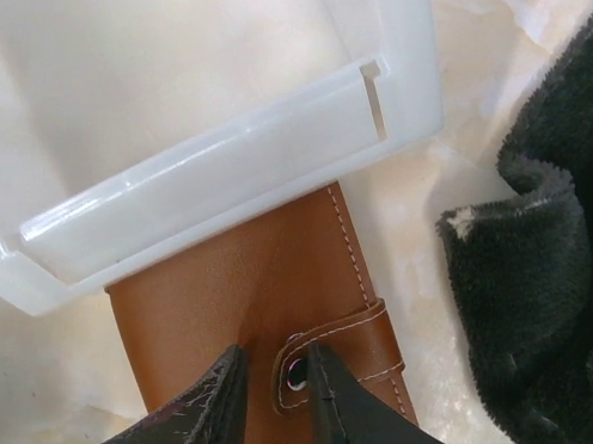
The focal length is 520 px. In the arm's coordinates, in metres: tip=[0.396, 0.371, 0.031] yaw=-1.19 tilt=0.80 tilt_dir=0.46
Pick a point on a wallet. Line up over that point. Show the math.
Wallet: pixel (266, 290)
Where the gripper would land: (280, 352)
Error right in the image ≈ -0.004 m
Error up in the image ≈ 0.018 m
Image right, in the arm's axes = (cos(yaw), sin(yaw)) = (cos(-1.19), sin(-1.19)) = (0.372, -0.928)
Image up, in the arm's axes = (-sin(yaw), cos(yaw)) = (0.928, 0.372)
Move = error right × image right + error up × image up = -0.004 × (0.372, -0.928) + 0.018 × (0.928, 0.372) = (0.015, 0.010) m
Target = tip + move = (0.396, 0.371) + (0.015, 0.010) = (0.411, 0.381) m
Distance to move = √(0.015² + 0.010²) = 0.018 m
Lined up before moving (within 0.02 m)? 0.018 < 0.02, so yes
